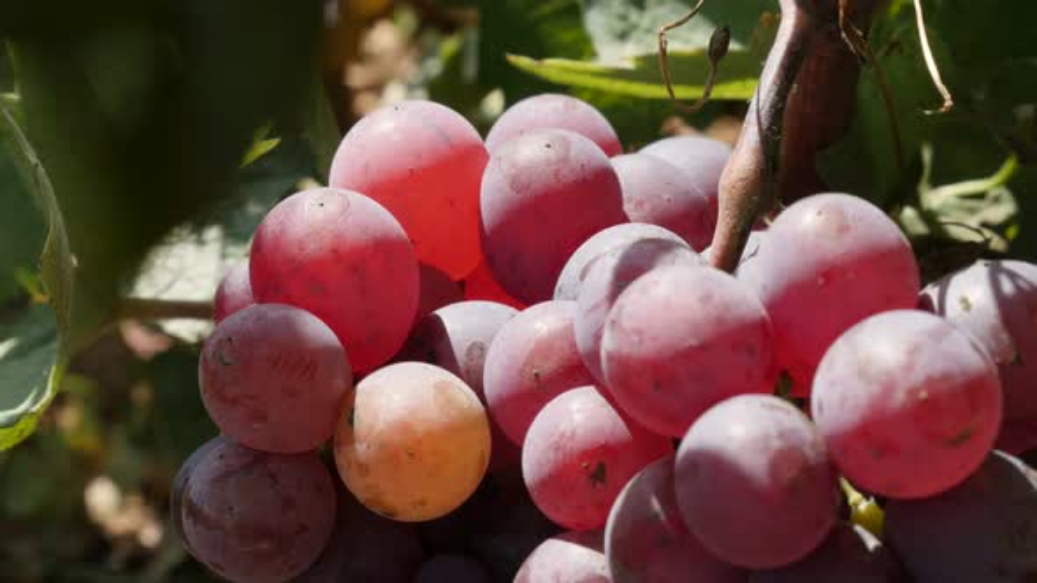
Input: Can you tell how far the pink grape at [828, 274] is from the camera? No need to be exact.
Output: 7 in
Input: Which of the green leaf at [649, 74] or the purple grape at [907, 404] is the shorter distance from the camera?
Output: The purple grape
Input: How far away from the viewer does the spot at pixel [1032, 302] sit? No need to be exact.
Output: 7 in
Input: Determine whether the spot at pixel [818, 311] is positioned at a distance of less than 20 in from the camera.
Output: Yes
Input: Estimate the camera's range to the spot at pixel [320, 373]. No need to be exact.
Output: 8 in
Input: What's the depth to the spot at pixel [844, 452]? No need to be exact.
Output: 7 in
Input: What's the distance between the purple grape at [907, 404] and the green leaf at [649, 74]? No need to be exact.
Output: 4 in
Input: Please determine how far apart the pink grape at [828, 274] and the spot at pixel [1032, 302] are. No need to be exact.
Output: 1 in
